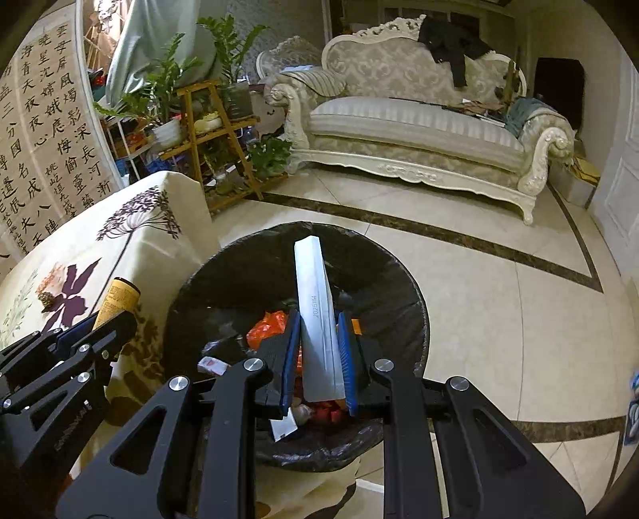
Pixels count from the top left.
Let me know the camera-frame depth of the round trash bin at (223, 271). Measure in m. 0.300 metres
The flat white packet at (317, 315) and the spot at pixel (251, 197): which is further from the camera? the spot at pixel (251, 197)
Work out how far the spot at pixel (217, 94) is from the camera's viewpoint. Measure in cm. 92.8 centimetres
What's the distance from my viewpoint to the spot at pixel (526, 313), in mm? 720 millimetres
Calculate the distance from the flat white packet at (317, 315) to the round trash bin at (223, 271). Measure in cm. 22.1 centimetres
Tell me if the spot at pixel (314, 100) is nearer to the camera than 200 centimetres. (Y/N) Y
